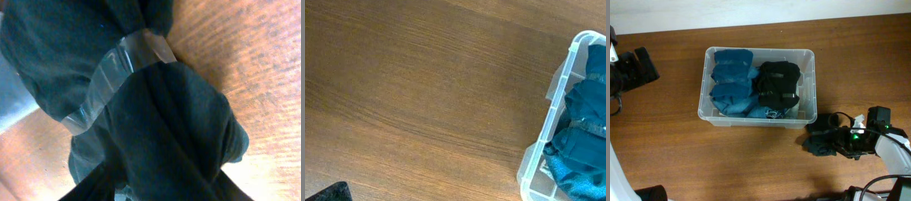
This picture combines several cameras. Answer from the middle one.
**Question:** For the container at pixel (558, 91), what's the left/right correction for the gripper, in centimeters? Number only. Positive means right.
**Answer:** +10.5

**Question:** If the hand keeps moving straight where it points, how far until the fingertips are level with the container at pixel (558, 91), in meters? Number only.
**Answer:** 0.297

